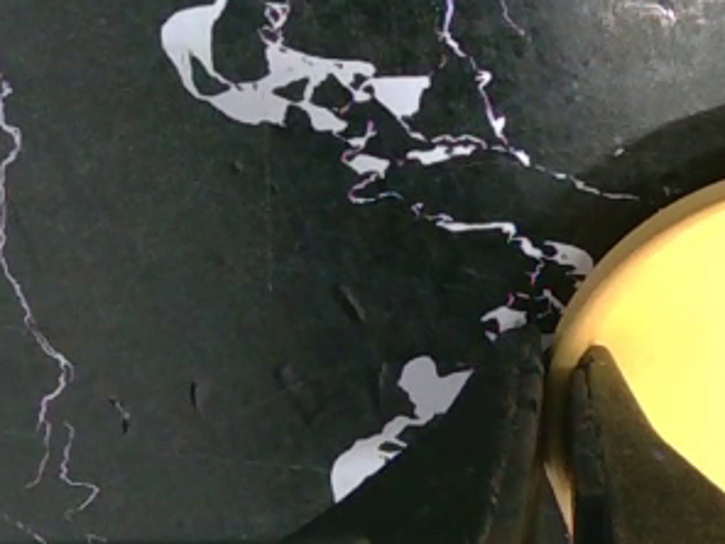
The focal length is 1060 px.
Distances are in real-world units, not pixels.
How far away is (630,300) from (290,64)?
0.177 ft

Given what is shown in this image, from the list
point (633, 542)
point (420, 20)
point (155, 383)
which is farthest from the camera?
point (155, 383)

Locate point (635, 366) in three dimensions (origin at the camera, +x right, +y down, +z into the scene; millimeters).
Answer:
(39, 14, 148)

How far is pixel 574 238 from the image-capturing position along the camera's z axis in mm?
141

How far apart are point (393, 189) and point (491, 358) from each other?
0.083ft

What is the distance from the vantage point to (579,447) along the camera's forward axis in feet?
0.33

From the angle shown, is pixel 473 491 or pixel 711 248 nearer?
pixel 473 491

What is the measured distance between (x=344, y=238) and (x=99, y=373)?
0.131 feet

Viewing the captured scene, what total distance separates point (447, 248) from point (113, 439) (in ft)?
0.18

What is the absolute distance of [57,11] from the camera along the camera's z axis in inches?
5.05

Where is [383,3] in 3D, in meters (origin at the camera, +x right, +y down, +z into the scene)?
(0.003, -0.032, 0.126)

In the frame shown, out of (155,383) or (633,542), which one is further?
(155,383)

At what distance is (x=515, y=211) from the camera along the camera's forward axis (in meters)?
0.14

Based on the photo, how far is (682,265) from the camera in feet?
0.45

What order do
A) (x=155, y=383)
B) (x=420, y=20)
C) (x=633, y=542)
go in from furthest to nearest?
1. (x=155, y=383)
2. (x=420, y=20)
3. (x=633, y=542)

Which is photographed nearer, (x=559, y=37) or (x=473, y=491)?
(x=473, y=491)

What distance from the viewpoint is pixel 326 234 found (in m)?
0.14

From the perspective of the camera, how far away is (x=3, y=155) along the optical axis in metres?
0.14

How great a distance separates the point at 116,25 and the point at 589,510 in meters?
0.08

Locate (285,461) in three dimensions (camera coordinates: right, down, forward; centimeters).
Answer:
(-1.1, 2.8, 16.3)

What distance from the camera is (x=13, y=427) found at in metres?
0.16

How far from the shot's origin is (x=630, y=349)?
14.6 cm

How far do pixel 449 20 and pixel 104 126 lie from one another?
4.4cm
